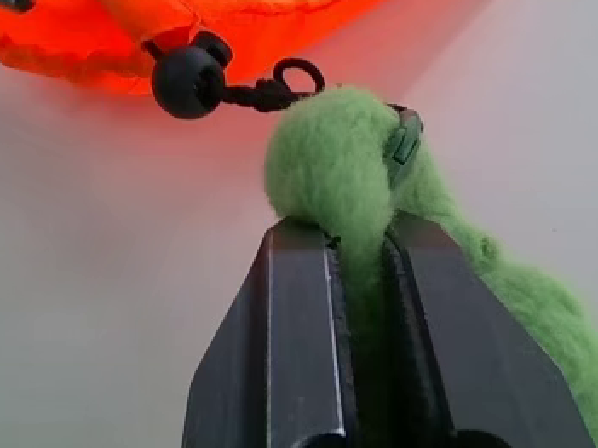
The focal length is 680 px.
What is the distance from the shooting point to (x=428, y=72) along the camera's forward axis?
0.216m

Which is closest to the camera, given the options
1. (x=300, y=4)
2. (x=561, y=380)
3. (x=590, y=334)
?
(x=561, y=380)

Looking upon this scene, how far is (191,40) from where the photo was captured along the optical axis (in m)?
0.154

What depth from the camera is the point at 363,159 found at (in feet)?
0.291

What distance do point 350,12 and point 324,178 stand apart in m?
0.153

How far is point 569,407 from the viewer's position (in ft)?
0.202

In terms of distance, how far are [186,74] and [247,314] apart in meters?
0.086

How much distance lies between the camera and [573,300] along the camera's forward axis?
95 mm

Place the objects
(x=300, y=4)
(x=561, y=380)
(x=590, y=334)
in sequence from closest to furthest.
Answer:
1. (x=561, y=380)
2. (x=590, y=334)
3. (x=300, y=4)

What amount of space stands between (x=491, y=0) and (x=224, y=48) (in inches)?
4.99

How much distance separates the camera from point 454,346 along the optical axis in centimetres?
6.4

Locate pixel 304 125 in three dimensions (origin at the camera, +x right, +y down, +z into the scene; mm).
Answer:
(1, -14, 93)

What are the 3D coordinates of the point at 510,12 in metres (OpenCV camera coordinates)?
(0.075, -0.075, 0.235)

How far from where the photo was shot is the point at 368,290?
8.3 cm

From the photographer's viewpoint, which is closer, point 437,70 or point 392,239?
point 392,239

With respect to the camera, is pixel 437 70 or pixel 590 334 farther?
pixel 437 70

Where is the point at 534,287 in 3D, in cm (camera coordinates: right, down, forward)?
(3.3, 0.9, 9.4)

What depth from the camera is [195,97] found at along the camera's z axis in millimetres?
147

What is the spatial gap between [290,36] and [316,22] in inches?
0.52

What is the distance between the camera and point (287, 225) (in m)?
0.087

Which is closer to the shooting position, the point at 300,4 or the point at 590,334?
the point at 590,334
